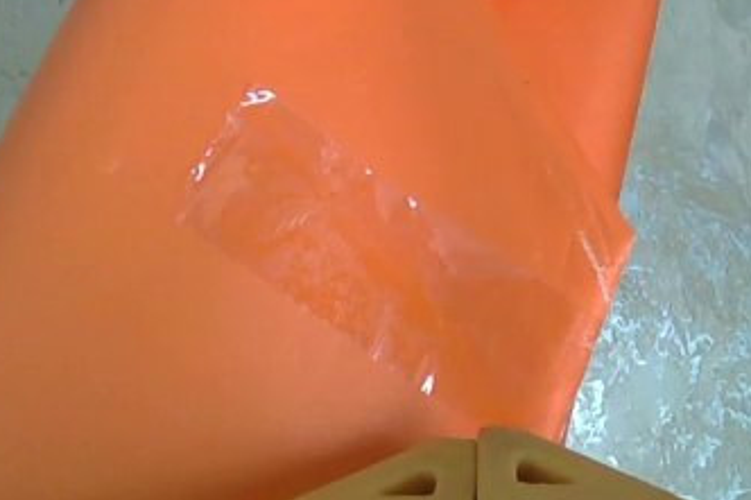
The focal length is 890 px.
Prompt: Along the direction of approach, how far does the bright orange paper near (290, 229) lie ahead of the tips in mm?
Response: Around 9 mm to go.

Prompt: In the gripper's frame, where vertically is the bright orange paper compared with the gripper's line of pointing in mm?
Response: Shift 25 mm up to line up.

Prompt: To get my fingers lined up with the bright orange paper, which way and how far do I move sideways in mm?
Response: 19 mm left to line up with the bright orange paper.

